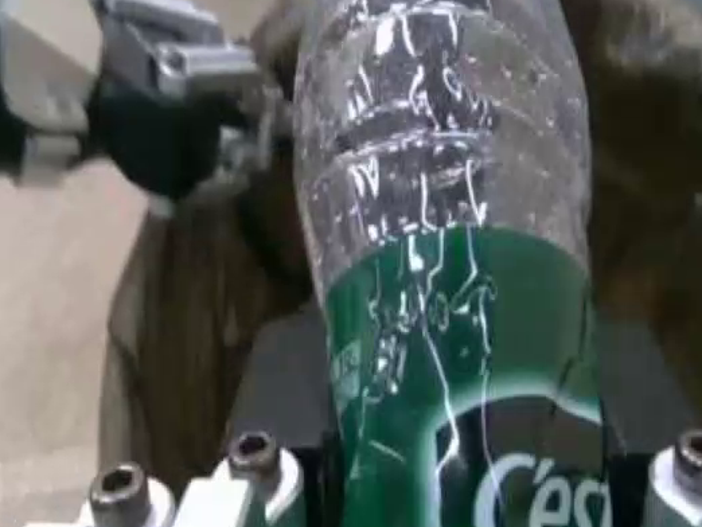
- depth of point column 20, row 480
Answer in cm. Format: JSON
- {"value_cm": 75.7}
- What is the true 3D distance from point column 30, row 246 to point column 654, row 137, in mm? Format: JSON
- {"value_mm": 1035}
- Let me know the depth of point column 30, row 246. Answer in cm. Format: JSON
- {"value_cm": 107.1}
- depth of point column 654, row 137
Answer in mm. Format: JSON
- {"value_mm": 248}
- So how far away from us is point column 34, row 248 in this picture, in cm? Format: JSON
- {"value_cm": 106.9}
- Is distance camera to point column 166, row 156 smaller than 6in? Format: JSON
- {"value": false}
